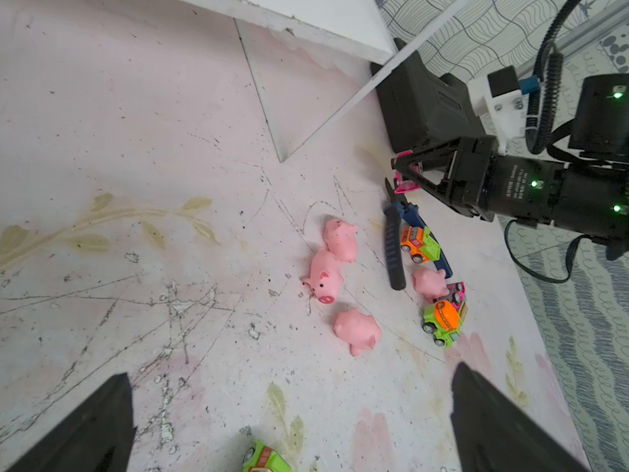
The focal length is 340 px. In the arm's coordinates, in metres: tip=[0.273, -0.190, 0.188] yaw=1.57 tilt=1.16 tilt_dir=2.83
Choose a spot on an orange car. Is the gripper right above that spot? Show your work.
Orange car: pixel (419, 243)
Where the gripper would land: (131, 423)
Error right in the picture ≈ 0.299 m
Error up in the picture ≈ 0.191 m
Picture right, in the arm's axes = (cos(yaw), sin(yaw)) = (cos(1.57), sin(1.57)) = (0.001, 1.000)
Picture up, in the arm's axes = (-sin(yaw), cos(yaw)) = (-1.000, 0.001)
Move = error right * picture right + error up * picture up = 0.299 * (0.001, 1.000) + 0.191 * (-1.000, 0.001) = (-0.191, 0.299) m
Target = tip + move = (0.273, -0.190) + (-0.191, 0.299) = (0.082, 0.109) m
Distance to move = sqrt((-0.191)^2 + 0.299^2) = 0.355 m
Lined up (within 0.02 m)? 0.355 >= 0.02, so no
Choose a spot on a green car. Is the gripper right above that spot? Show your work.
Green car: pixel (443, 320)
Where the gripper would land: (131, 423)
Error right in the picture ≈ 0.315 m
Error up in the picture ≈ 0.102 m
Picture right, in the arm's axes = (cos(yaw), sin(yaw)) = (cos(1.57), sin(1.57)) = (0.001, 1.000)
Picture up, in the arm's axes = (-sin(yaw), cos(yaw)) = (-1.000, 0.001)
Move = error right * picture right + error up * picture up = 0.315 * (0.001, 1.000) + 0.102 * (-1.000, 0.001) = (-0.102, 0.315) m
Target = tip + move = (0.273, -0.190) + (-0.102, 0.315) = (0.171, 0.125) m
Distance to move = sqrt((-0.102)^2 + 0.315^2) = 0.331 m
Lined up (within 0.02 m)? 0.331 >= 0.02, so no
